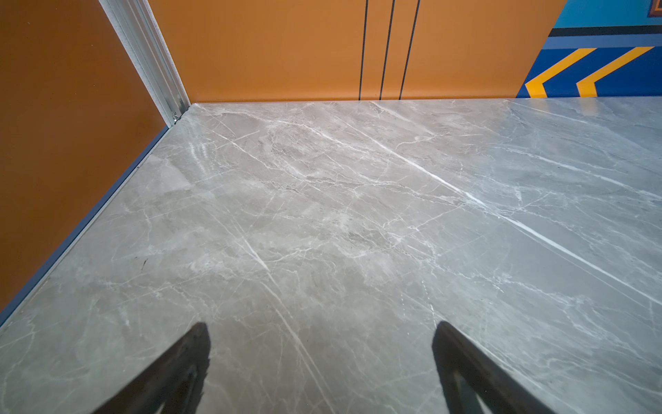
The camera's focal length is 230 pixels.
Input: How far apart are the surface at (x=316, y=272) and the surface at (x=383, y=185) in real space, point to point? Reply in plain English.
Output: The estimated distance from the surface at (x=383, y=185) to the surface at (x=316, y=272) is 11.8 cm.
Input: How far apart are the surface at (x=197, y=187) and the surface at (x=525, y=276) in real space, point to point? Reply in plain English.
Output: The estimated distance from the surface at (x=525, y=276) to the surface at (x=197, y=187) is 31.9 cm.
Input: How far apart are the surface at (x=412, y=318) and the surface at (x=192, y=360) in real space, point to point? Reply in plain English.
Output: The estimated distance from the surface at (x=192, y=360) to the surface at (x=412, y=318) is 13.9 cm.
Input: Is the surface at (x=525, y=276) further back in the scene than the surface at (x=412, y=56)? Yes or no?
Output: no
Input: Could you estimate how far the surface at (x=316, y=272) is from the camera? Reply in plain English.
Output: The camera sees the surface at (x=316, y=272) at a depth of 18.9 cm.
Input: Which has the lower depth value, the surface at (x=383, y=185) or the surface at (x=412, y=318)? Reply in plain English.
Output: Of the surface at (x=383, y=185) and the surface at (x=412, y=318), the shallower in depth is the surface at (x=412, y=318).
